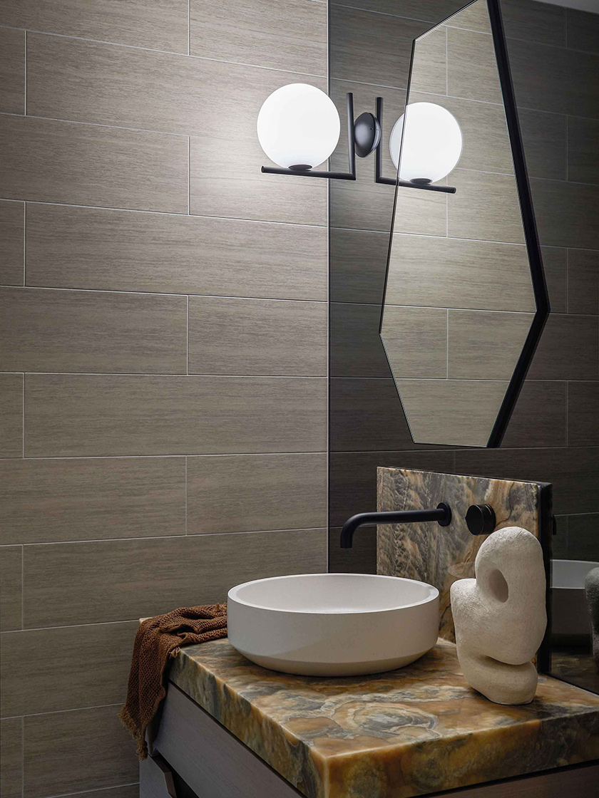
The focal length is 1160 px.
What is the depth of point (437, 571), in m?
2.334
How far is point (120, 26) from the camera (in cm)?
259.3
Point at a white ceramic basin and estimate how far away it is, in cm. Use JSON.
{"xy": [332, 622], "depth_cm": 201.3}
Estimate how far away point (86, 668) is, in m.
2.532
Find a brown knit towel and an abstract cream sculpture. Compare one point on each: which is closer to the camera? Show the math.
Brown knit towel: at (157, 657), depth ≈ 232.3 cm
Abstract cream sculpture: at (503, 616), depth ≈ 190.9 cm
Comparison: 190.9 < 232.3
Closer to the camera: abstract cream sculpture
